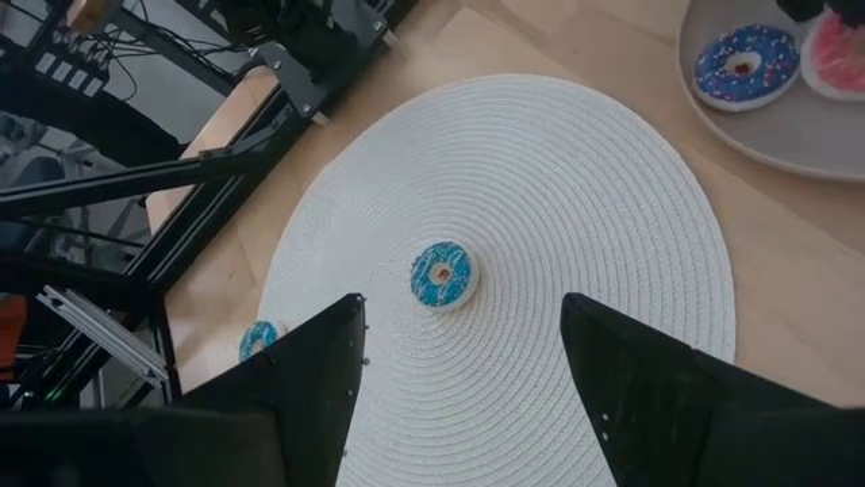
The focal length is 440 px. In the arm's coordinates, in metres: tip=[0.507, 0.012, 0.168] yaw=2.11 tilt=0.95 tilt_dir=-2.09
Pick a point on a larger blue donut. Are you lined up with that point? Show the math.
Larger blue donut: at (744, 88)
Spot straight below the gripper: (626, 385)
Gap right in the image ~ 0.091 m
Gap up in the image ~ 0.146 m
Image right, in the arm's axes = (cos(yaw), sin(yaw)) = (cos(2.11), sin(2.11)) = (-0.513, 0.858)
Image up, in the arm's axes = (-sin(yaw), cos(yaw)) = (-0.858, -0.513)
Move = gap right * image right + gap up * image up = 0.091 * (-0.513, 0.858) + 0.146 * (-0.858, -0.513) = (-0.172, 0.003) m
Target = tip + move = (0.507, 0.012) + (-0.172, 0.003) = (0.335, 0.015) m
Distance to move = sqrt((-0.172)**2 + 0.003**2) = 0.172 m
Lined up (within 0.02 m)? 0.172 >= 0.02, so no
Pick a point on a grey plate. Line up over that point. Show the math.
Grey plate: at (800, 134)
Spot straight below the gripper: (626, 385)
Gap right in the image ~ 0.108 m
Gap up in the image ~ 0.116 m
Image right, in the arm's axes = (cos(yaw), sin(yaw)) = (cos(2.11), sin(2.11)) = (-0.513, 0.858)
Image up, in the arm's axes = (-sin(yaw), cos(yaw)) = (-0.858, -0.513)
Move = gap right * image right + gap up * image up = 0.108 * (-0.513, 0.858) + 0.116 * (-0.858, -0.513) = (-0.155, 0.033) m
Target = tip + move = (0.507, 0.012) + (-0.155, 0.033) = (0.352, 0.045) m
Distance to move = sqrt((-0.155)**2 + 0.033**2) = 0.158 m
Lined up already (within 0.02 m)? 0.158 >= 0.02, so no
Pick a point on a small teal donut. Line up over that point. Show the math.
Small teal donut: at (446, 275)
Spot straight below the gripper: (626, 385)
Gap right in the image ~ -0.097 m
Gap up in the image ~ 0.076 m
Image right, in the arm's axes = (cos(yaw), sin(yaw)) = (cos(2.11), sin(2.11)) = (-0.513, 0.858)
Image up, in the arm's axes = (-sin(yaw), cos(yaw)) = (-0.858, -0.513)
Move = gap right * image right + gap up * image up = -0.097 * (-0.513, 0.858) + 0.076 * (-0.858, -0.513) = (-0.015, -0.122) m
Target = tip + move = (0.507, 0.012) + (-0.015, -0.122) = (0.492, -0.110) m
Distance to move = sqrt((-0.015)**2 + (-0.122)**2) = 0.123 m
Lined up already (within 0.02 m)? 0.123 >= 0.02, so no
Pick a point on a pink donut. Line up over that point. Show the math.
Pink donut: at (833, 48)
Spot straight below the gripper: (626, 385)
Gap right in the image ~ 0.128 m
Gap up in the image ~ 0.150 m
Image right, in the arm's axes = (cos(yaw), sin(yaw)) = (cos(2.11), sin(2.11)) = (-0.513, 0.858)
Image up, in the arm's axes = (-sin(yaw), cos(yaw)) = (-0.858, -0.513)
Move = gap right * image right + gap up * image up = 0.128 * (-0.513, 0.858) + 0.150 * (-0.858, -0.513) = (-0.194, 0.033) m
Target = tip + move = (0.507, 0.012) + (-0.194, 0.033) = (0.313, 0.045) m
Distance to move = sqrt((-0.194)**2 + 0.033**2) = 0.197 m
Lined up already (within 0.02 m)? 0.197 >= 0.02, so no
